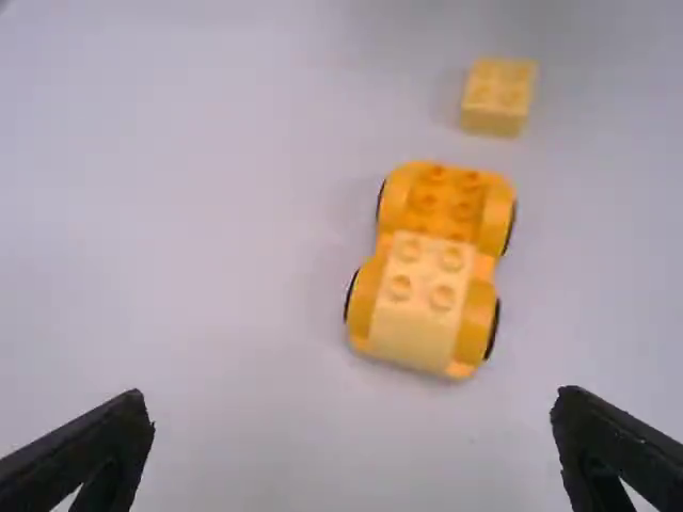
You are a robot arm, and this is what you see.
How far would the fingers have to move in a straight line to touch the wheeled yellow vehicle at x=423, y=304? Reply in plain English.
About 0.068 meters straight-line.
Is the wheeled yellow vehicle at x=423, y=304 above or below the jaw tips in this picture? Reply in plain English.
In the picture, the wheeled yellow vehicle at x=423, y=304 is above the jaw tips.
